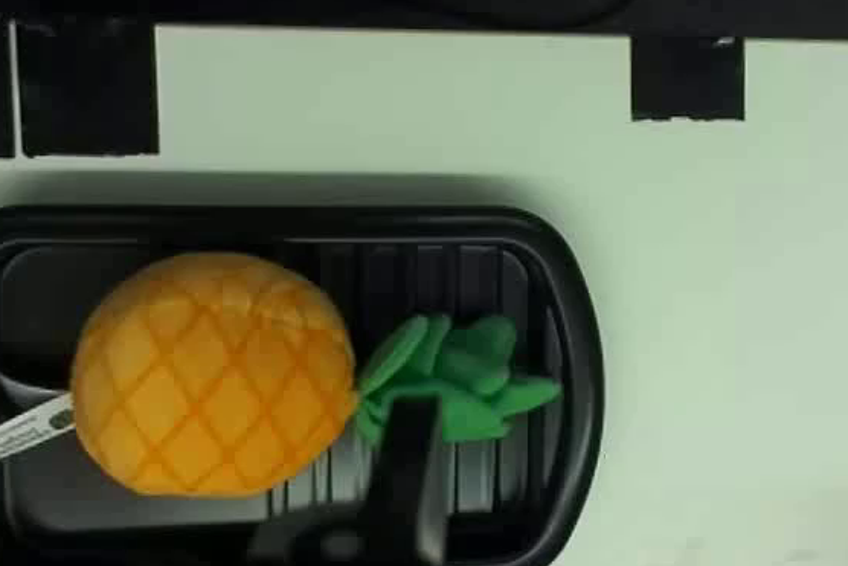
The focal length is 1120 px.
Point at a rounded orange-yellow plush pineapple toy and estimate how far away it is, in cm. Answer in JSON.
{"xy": [214, 356], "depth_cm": 36.3}
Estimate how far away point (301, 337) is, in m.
0.380
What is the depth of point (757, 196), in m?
0.479
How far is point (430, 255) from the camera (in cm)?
45.0
